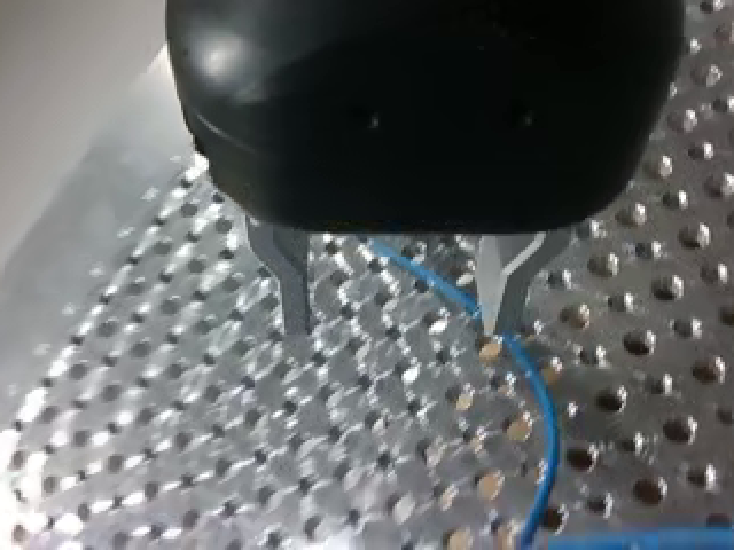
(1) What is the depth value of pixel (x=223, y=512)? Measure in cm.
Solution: It's about 23.1 cm away.
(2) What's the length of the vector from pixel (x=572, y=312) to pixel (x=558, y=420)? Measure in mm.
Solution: Somewhere around 35 mm.
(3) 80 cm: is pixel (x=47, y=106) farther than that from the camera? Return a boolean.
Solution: true
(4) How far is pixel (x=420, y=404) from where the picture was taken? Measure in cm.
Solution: The camera is 22.7 cm from pixel (x=420, y=404).
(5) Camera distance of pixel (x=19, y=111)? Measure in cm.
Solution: Close to 148.5 cm.
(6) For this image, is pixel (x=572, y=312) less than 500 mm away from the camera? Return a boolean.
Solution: true
